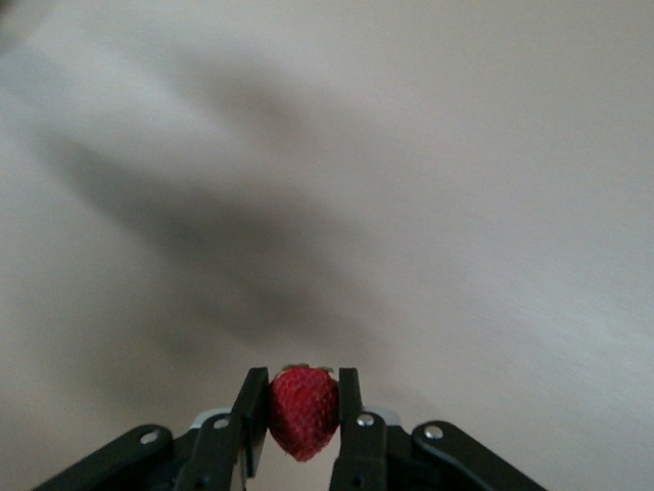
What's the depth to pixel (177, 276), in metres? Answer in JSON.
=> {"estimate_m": 0.249}
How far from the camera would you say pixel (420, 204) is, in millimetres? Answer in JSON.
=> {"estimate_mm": 226}
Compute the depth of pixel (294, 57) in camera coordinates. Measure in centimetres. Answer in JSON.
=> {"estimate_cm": 24.6}
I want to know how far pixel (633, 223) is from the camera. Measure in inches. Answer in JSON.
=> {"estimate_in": 8.1}
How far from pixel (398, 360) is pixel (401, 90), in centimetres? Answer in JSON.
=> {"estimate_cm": 15.7}
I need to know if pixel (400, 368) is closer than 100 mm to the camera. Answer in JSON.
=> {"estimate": false}
